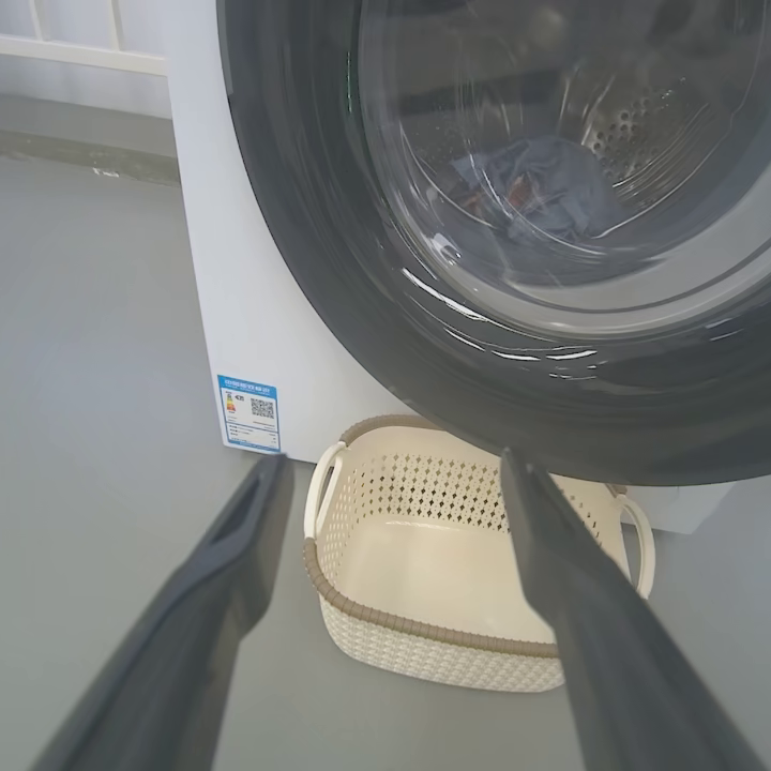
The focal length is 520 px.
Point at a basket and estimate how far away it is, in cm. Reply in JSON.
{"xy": [408, 558], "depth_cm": 55.4}
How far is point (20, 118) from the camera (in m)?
1.092
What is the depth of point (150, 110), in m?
1.161
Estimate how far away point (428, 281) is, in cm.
40.3
